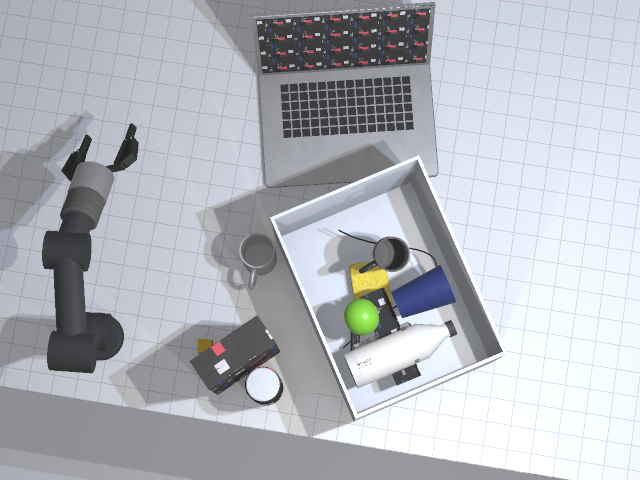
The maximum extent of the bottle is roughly 0.7 feet.
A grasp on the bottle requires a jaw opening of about 0.2 feet.
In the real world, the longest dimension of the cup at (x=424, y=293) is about 0.3 feet.
